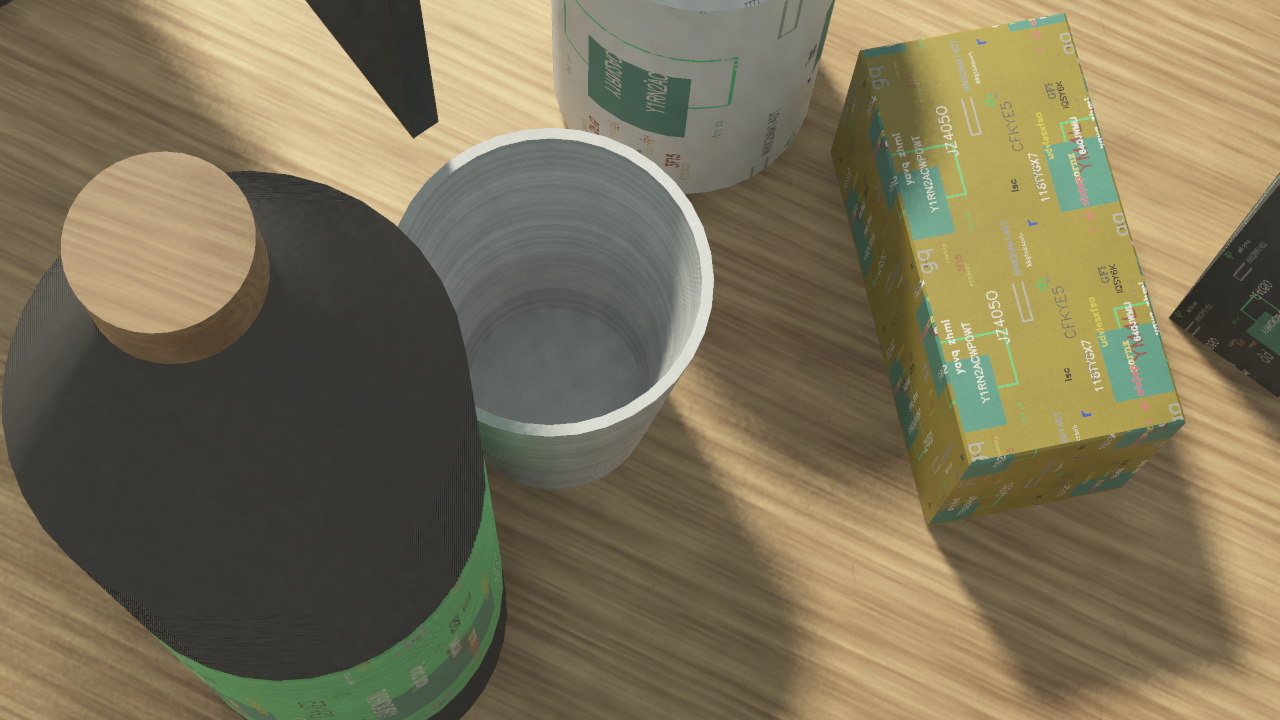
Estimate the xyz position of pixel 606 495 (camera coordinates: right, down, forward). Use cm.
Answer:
(-1.0, 4.1, 64.1)

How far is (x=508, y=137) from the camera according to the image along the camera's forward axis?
1.835ft

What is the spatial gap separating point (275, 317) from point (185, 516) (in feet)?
0.147

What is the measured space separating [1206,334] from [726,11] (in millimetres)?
202

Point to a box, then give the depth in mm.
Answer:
(1000, 271), 586 mm

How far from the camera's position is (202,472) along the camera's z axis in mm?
366

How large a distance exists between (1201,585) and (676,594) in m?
0.156

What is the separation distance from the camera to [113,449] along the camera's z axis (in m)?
0.368

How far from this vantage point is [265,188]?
395 millimetres

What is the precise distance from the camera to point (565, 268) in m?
0.628

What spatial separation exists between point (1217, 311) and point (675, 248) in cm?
17.5

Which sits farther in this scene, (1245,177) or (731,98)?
(1245,177)

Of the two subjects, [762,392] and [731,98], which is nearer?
[731,98]

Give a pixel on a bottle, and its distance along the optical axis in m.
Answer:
[263, 441], 0.365 m

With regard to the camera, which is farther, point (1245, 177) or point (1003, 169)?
point (1245, 177)

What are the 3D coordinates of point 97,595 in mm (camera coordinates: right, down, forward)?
(-159, 69, 628)

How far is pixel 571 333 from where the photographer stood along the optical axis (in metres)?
0.652

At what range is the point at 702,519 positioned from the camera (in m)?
0.640

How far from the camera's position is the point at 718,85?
23.18 inches
